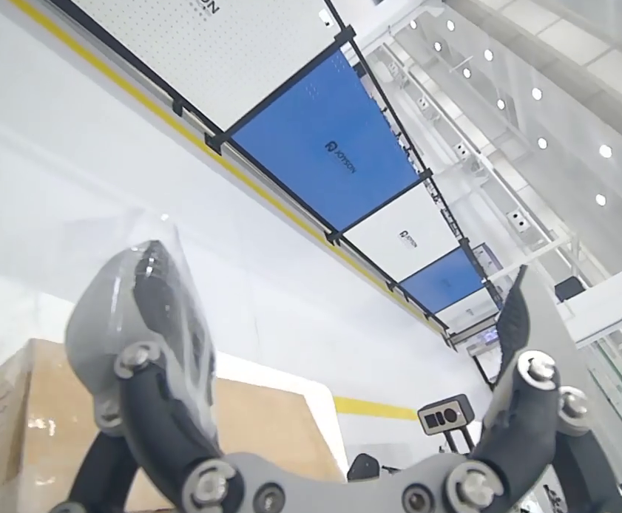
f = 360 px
Looking at the spot at pixel (471,161) and the box at (12,440), the one further back is the spot at pixel (471,161).
From the look of it, the spot at pixel (58,18) is 1.8 m from the camera.
Looking at the spot at pixel (217,203) and the spot at pixel (117,367), what sits nearer the lens is the spot at pixel (117,367).
The spot at pixel (529,354) and the spot at pixel (247,173) differ in depth, and the closer of them is the spot at pixel (529,354).
As the crow flies, the spot at pixel (58,18) to the box at (12,440) is 2.3 m.
